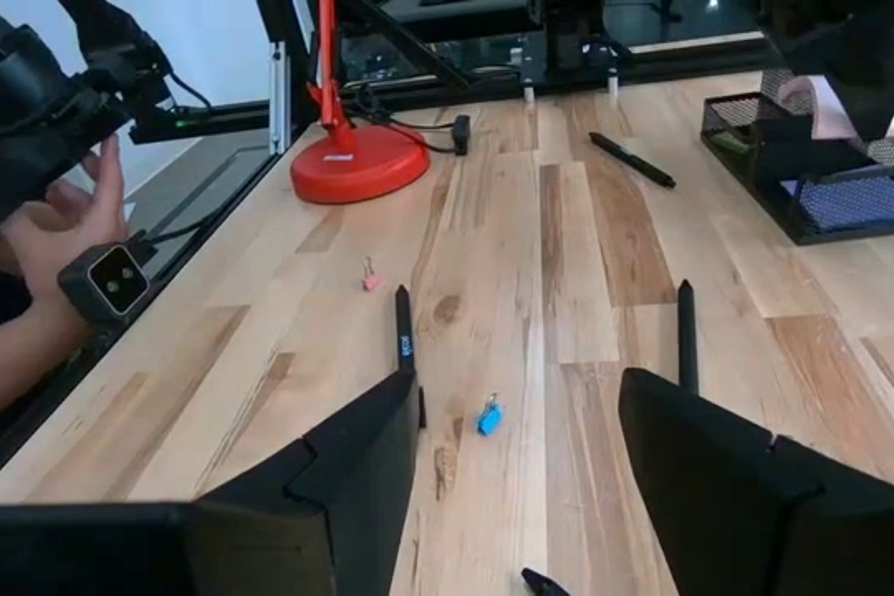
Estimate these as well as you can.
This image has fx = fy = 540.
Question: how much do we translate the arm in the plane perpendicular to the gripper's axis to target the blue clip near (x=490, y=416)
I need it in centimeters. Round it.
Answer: left: 1 and down: 11

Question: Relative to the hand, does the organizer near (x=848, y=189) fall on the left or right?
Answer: right

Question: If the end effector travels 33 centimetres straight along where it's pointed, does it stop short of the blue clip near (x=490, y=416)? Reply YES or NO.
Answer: NO.

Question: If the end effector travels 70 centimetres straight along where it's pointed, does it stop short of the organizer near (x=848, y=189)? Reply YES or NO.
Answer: NO.

